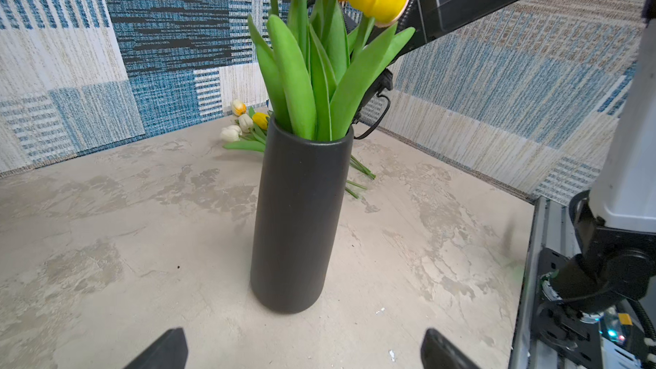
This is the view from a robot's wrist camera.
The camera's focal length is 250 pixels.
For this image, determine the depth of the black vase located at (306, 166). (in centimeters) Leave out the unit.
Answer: 18.2
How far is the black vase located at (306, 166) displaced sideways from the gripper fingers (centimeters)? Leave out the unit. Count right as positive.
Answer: 0.6
